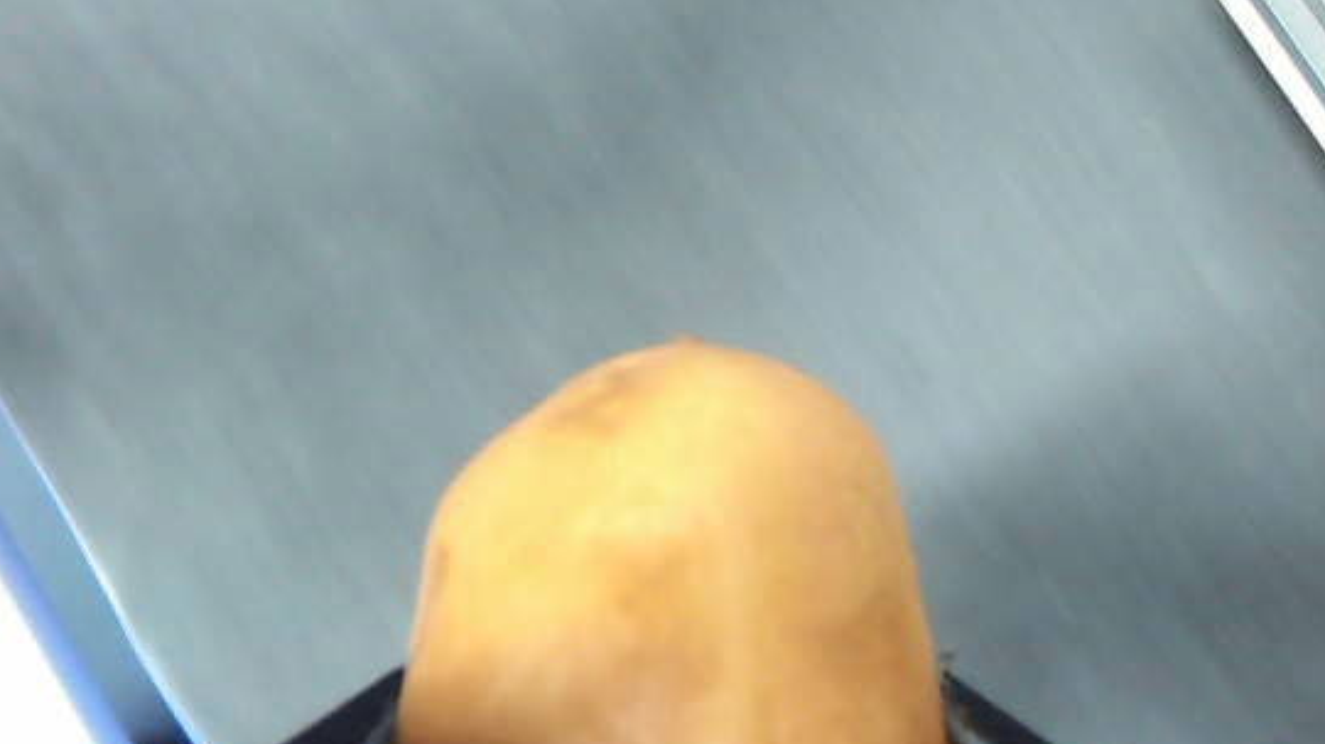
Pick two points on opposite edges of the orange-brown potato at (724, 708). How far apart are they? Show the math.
Real size: about 5.3 cm
Edge pixels: (401, 708), (940, 708)
Size in pixels = 940 - 401 = 539 px
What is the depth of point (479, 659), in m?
0.100
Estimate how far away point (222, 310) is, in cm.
37.0
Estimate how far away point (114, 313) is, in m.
0.369
